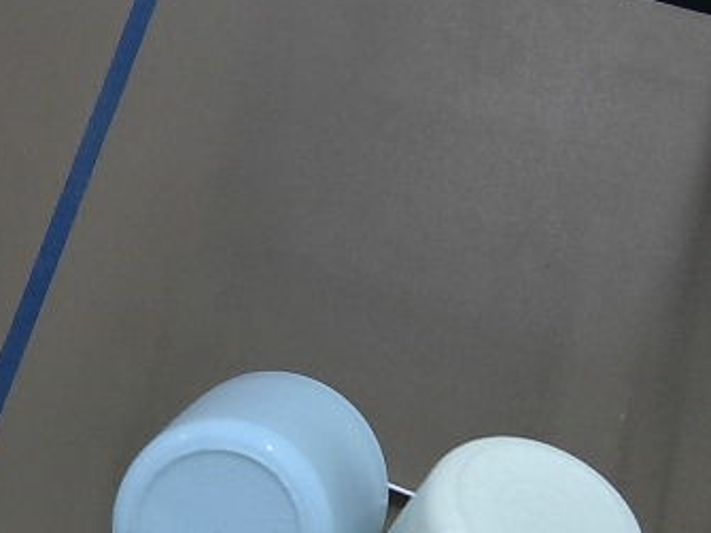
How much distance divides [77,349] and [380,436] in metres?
0.133

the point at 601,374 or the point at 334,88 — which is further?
the point at 334,88

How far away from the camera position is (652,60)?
1.436 feet

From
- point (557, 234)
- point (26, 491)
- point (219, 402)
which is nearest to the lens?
point (219, 402)

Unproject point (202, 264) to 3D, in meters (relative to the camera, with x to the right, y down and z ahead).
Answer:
(-0.065, -0.001, 0.416)

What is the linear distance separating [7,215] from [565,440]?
0.835ft

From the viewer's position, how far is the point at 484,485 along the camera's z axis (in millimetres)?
245

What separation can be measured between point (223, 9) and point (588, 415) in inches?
9.27

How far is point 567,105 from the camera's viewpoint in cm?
43.3

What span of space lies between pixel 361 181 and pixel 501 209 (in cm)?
6.0

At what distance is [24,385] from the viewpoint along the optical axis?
0.403 metres

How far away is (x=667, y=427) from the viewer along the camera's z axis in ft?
1.315

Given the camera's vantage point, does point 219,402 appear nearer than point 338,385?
Yes

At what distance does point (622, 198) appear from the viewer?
423mm

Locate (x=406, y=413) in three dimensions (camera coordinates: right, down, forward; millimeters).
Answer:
(21, 60, 401)

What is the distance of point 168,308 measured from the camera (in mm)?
411

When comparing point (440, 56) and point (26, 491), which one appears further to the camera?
point (440, 56)

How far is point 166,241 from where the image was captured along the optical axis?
0.418m

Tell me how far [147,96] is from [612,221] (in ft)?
0.677

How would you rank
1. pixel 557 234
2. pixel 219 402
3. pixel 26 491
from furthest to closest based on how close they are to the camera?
pixel 557 234, pixel 26 491, pixel 219 402

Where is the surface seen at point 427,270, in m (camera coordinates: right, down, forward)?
(0.030, 0.002, 0.416)

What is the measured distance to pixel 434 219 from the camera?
0.421 meters

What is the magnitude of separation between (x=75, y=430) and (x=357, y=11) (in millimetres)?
219
